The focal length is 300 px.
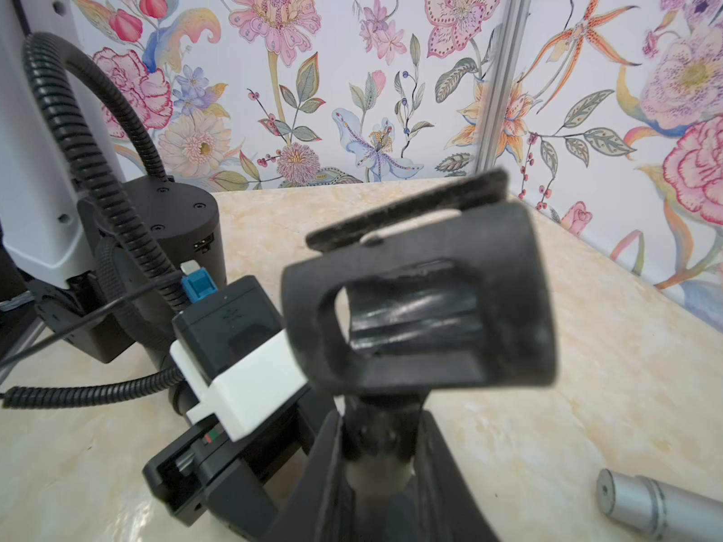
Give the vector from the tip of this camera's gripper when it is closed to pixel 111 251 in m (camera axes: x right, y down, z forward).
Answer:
(-0.131, -0.057, 0.063)

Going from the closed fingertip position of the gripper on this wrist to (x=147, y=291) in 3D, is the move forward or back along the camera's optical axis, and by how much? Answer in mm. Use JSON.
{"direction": "forward", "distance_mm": 39}

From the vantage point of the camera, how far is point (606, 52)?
429mm

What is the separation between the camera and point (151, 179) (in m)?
0.205

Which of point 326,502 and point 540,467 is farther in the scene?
point 540,467

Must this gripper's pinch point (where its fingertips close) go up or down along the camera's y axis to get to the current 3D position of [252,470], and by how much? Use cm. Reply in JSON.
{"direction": "down", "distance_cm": 5.1}

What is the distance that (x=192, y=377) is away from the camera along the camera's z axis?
134 millimetres

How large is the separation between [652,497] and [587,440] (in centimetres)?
5.5

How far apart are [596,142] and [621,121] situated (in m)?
0.044

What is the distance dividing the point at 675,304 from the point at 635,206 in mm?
148

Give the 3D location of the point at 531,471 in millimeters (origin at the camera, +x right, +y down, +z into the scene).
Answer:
(126, 137, 221)

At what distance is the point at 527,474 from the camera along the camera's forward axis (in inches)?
8.66

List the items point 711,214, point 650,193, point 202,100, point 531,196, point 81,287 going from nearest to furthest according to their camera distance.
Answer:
point 81,287 → point 711,214 → point 650,193 → point 202,100 → point 531,196

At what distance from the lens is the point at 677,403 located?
257 mm

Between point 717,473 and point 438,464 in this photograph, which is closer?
point 438,464

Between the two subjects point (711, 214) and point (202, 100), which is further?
point (202, 100)

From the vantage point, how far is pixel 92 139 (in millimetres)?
118

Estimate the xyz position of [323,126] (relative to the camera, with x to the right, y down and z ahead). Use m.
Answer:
(-0.076, -0.279, 0.621)

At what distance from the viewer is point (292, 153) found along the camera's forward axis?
63.8cm

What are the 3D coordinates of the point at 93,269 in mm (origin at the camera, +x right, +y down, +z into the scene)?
(-154, -1, 186)

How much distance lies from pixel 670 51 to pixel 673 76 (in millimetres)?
30

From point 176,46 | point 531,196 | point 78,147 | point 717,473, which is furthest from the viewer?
point 531,196

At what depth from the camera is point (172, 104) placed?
0.554 meters

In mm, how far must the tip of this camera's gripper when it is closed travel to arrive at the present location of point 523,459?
196

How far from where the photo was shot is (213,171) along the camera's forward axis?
24.73 inches

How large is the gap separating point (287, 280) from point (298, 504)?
0.043 meters

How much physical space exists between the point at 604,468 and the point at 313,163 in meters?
0.630
